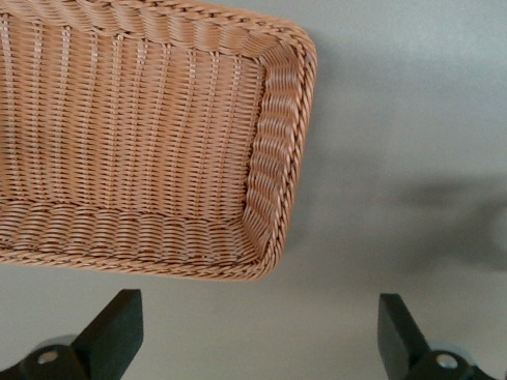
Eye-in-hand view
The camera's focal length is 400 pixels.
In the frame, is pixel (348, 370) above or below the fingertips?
below
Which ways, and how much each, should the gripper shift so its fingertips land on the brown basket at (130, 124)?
14.0 centimetres left; 7.9 centimetres up; 22.8 centimetres forward
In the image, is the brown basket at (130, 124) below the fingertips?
no
